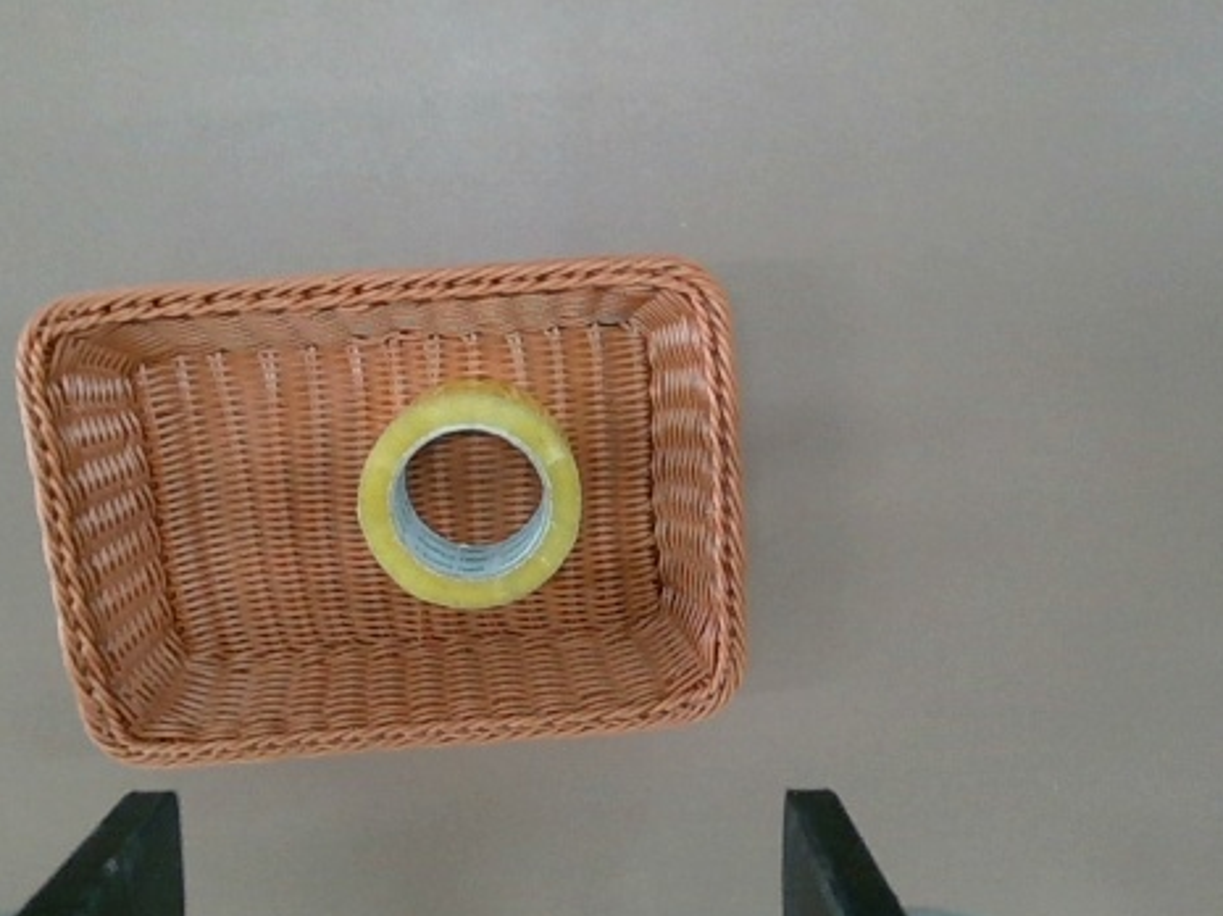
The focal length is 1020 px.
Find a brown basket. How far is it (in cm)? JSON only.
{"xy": [122, 551], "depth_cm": 53.3}
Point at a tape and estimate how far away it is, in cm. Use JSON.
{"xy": [466, 498], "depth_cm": 56.6}
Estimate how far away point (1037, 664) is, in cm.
59.6
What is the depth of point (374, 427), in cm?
55.5
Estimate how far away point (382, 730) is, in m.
0.521
